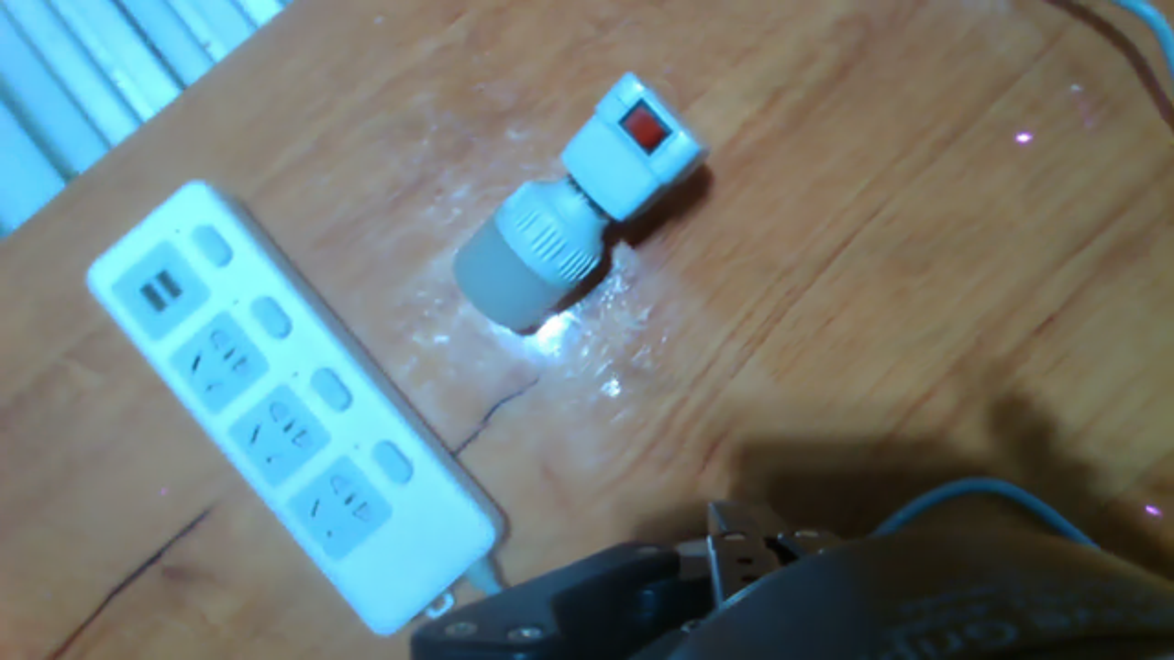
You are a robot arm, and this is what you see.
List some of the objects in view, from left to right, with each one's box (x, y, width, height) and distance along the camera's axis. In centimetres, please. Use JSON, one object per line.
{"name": "white power strip", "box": [88, 182, 415, 452], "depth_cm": 37.1}
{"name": "white light bulb", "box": [455, 180, 154, 152], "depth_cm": 34.5}

